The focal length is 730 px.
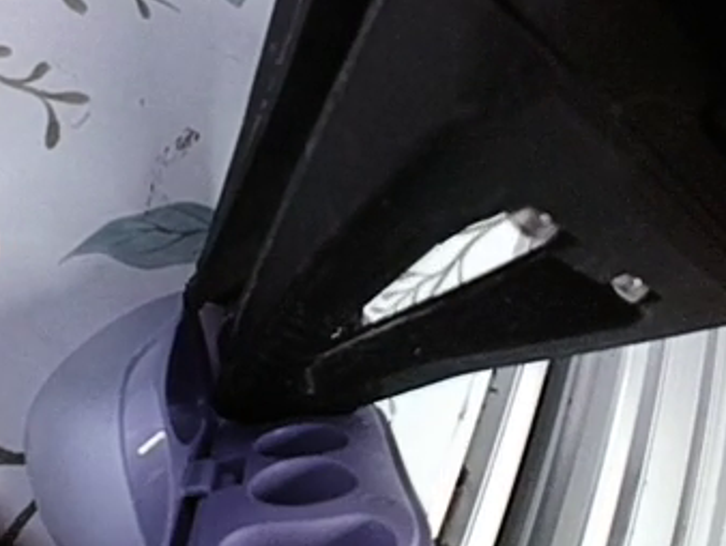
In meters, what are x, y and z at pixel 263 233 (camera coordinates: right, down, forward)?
(-0.014, -0.006, 0.105)

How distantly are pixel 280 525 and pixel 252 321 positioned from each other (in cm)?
2.9

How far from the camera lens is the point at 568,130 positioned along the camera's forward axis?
5.5cm

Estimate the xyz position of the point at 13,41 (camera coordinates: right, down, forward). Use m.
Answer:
(-0.062, -0.041, 0.116)

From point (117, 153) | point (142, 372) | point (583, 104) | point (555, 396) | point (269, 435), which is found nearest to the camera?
point (583, 104)

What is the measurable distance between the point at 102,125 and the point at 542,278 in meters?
0.080

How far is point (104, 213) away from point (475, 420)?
0.292ft

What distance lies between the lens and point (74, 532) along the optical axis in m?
0.066

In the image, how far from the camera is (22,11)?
4.64 inches

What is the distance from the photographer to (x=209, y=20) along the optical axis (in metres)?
0.141

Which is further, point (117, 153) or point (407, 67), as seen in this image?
point (117, 153)

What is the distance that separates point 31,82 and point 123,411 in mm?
74

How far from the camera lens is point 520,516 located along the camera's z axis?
0.561ft

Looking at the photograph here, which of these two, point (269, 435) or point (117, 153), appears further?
point (117, 153)

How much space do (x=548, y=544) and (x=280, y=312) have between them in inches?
4.48

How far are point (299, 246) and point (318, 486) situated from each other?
32 mm

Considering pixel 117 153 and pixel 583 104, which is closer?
pixel 583 104

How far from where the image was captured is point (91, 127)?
122mm

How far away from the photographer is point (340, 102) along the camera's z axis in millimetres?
73

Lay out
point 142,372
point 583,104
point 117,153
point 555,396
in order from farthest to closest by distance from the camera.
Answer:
point 555,396 > point 117,153 > point 142,372 > point 583,104

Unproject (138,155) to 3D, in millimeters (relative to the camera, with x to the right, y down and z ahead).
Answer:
(-40, -21, 126)

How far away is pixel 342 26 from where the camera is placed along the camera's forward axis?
86mm

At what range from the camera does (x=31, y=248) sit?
111 millimetres
